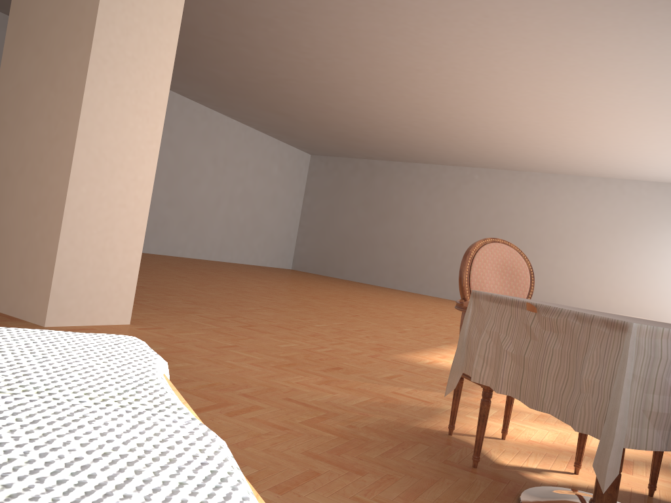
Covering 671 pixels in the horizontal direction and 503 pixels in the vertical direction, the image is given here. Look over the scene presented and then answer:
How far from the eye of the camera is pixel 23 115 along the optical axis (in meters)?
3.74

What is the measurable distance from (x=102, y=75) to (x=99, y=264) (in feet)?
3.88

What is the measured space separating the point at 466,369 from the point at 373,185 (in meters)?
16.9

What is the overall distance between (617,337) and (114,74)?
333cm

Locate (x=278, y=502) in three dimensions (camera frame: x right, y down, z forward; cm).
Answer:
(-16, 69, 165)

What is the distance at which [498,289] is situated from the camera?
2706 mm

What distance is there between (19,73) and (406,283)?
14962 millimetres

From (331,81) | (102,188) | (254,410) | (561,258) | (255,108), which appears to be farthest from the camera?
(561,258)

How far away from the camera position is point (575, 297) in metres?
15.7

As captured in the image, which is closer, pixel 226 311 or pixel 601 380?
pixel 601 380

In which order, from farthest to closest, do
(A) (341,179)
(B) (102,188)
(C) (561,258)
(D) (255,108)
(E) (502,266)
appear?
(A) (341,179), (C) (561,258), (D) (255,108), (B) (102,188), (E) (502,266)

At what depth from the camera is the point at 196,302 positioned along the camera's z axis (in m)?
5.97

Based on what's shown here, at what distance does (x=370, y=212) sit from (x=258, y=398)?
16.3 meters

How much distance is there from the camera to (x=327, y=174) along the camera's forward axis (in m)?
19.6

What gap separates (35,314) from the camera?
11.6ft

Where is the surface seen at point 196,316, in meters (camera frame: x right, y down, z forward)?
(-1.20, 0.50, 5.03)

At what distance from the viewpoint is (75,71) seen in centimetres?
354

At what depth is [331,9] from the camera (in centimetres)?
788

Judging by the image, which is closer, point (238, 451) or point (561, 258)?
point (238, 451)

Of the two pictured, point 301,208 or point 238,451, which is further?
point 301,208

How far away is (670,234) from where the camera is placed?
14.8 m

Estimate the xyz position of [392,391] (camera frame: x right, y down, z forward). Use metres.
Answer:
(0.33, 0.77, 3.34)

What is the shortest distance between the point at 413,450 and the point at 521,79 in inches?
327
